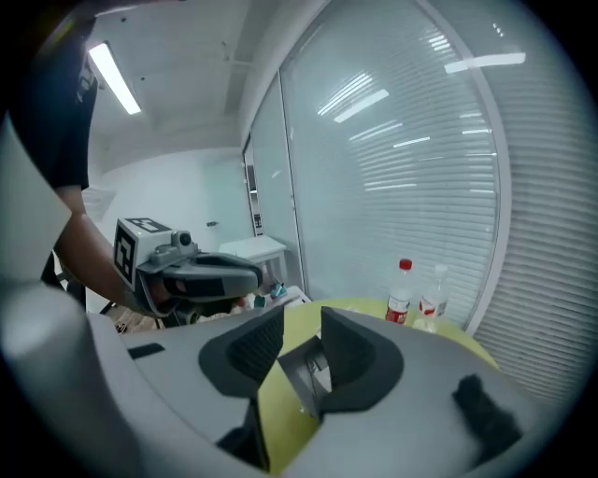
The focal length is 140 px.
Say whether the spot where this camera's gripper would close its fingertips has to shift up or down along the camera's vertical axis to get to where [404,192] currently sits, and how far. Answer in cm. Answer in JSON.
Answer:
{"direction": "up", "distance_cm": 21.9}

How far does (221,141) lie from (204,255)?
3.35 metres

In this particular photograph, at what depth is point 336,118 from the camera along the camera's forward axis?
56.0 centimetres

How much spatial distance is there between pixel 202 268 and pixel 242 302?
8.4 centimetres

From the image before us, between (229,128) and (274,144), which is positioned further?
(229,128)

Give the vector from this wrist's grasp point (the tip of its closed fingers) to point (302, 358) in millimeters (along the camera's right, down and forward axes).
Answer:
(10, 268, 205)

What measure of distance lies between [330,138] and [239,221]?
2498 mm

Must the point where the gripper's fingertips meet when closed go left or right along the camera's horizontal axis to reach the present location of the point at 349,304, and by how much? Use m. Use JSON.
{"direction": "right", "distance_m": 0.207}

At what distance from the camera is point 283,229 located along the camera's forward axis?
1365 millimetres

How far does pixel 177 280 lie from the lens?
0.12m

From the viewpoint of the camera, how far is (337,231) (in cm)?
77.1

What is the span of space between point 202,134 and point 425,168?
11.746 feet

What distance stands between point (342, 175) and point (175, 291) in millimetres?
731

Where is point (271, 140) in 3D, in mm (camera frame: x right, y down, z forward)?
(-297, -986, 1222)

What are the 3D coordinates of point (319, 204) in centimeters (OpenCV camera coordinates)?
(11.0, -21.4, 85.5)

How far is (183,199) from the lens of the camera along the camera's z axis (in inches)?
85.84

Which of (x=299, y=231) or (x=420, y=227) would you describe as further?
(x=299, y=231)

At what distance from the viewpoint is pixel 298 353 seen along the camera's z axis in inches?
12.10

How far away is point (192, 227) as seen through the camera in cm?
232.5

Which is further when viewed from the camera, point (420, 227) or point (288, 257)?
point (288, 257)

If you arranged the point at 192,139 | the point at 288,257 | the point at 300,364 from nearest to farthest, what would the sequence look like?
the point at 300,364 < the point at 288,257 < the point at 192,139

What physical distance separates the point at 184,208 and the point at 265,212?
1.85 metres

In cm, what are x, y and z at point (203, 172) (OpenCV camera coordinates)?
(-190.5, -130.8, 227.0)

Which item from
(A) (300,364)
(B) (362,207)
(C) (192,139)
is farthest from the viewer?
(C) (192,139)

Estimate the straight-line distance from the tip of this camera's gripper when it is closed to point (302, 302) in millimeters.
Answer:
911

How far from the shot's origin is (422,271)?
41.5 cm

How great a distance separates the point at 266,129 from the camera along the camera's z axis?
1.26m
